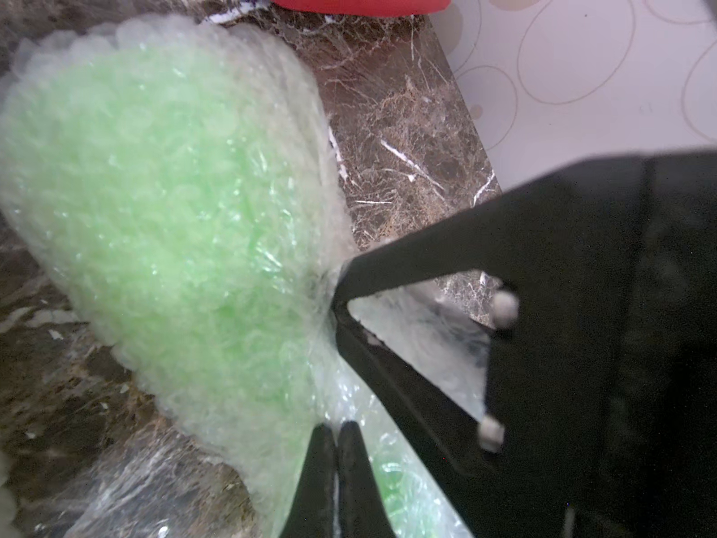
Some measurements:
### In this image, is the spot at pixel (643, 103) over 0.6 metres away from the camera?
No.

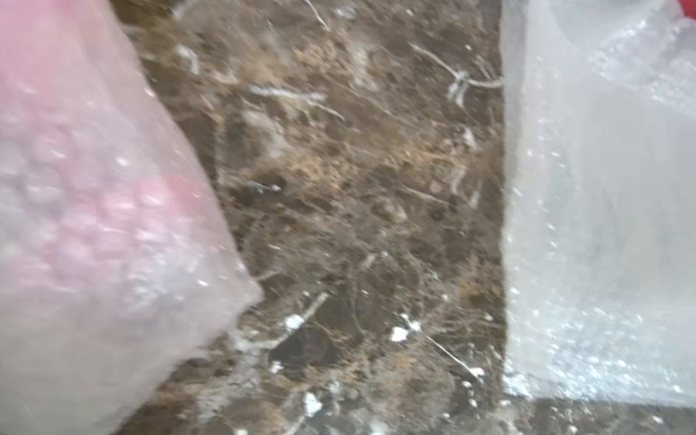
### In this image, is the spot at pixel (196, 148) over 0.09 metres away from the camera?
Yes.

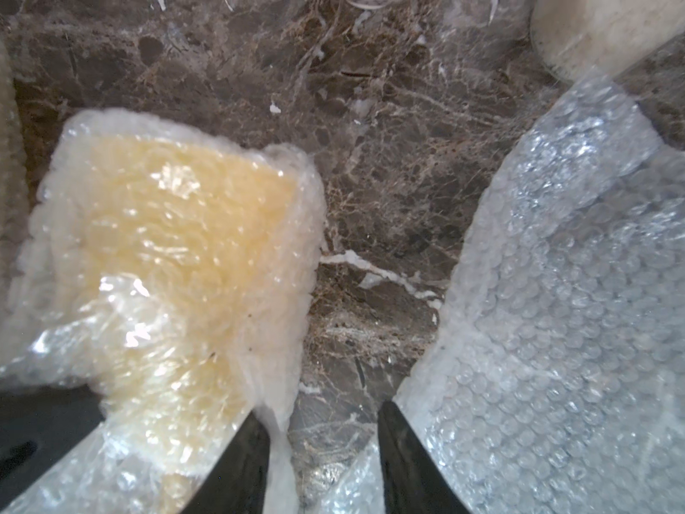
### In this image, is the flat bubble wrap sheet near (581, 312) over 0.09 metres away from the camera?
Yes.

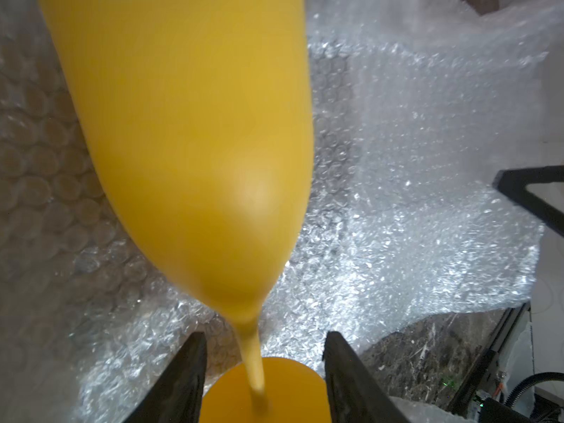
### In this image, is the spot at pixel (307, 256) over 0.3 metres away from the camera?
No.

